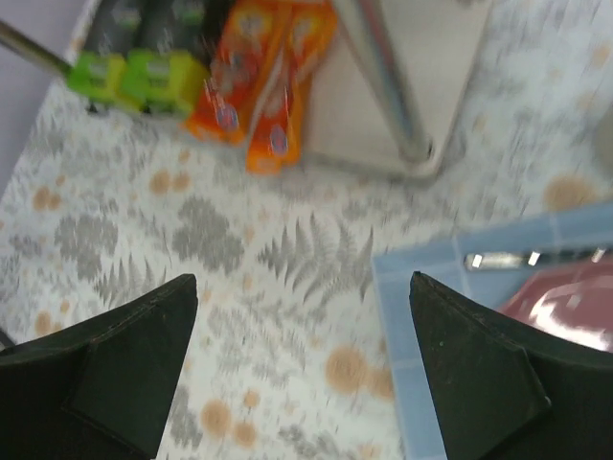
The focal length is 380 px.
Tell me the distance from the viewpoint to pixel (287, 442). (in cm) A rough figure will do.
40
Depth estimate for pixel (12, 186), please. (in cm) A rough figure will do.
70
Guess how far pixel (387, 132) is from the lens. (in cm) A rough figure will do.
34
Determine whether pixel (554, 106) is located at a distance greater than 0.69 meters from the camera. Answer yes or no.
No
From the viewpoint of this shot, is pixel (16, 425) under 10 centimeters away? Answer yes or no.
Yes
